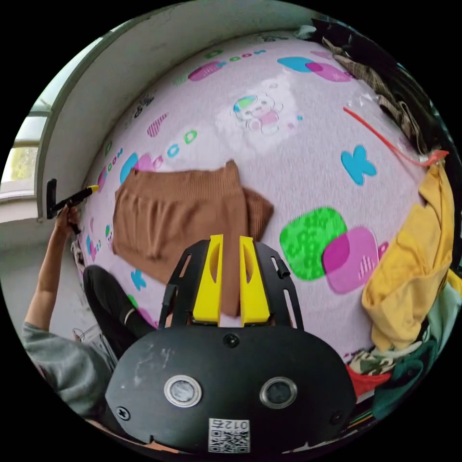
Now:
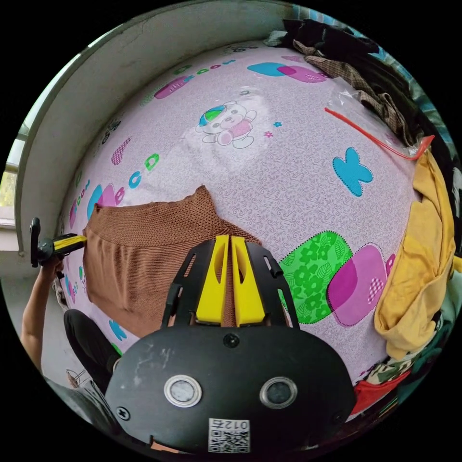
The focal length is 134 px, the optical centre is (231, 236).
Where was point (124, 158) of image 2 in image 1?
[161, 131]
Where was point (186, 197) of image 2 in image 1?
[219, 168]
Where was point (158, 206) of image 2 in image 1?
[195, 173]
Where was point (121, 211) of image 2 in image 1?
[159, 175]
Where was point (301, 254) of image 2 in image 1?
[304, 221]
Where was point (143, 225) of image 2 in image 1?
[182, 187]
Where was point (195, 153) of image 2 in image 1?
[229, 134]
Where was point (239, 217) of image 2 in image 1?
[261, 187]
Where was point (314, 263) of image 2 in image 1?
[314, 229]
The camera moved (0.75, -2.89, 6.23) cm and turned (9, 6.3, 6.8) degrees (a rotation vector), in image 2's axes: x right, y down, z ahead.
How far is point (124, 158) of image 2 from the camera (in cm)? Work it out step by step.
In image 1: (161, 131)
Lens distortion: too large to triangulate
Depth by eye ≈ 25.0 cm
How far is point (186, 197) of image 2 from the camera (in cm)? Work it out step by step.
In image 1: (219, 168)
Lens distortion: too large to triangulate
Depth by eye ≈ 19.8 cm
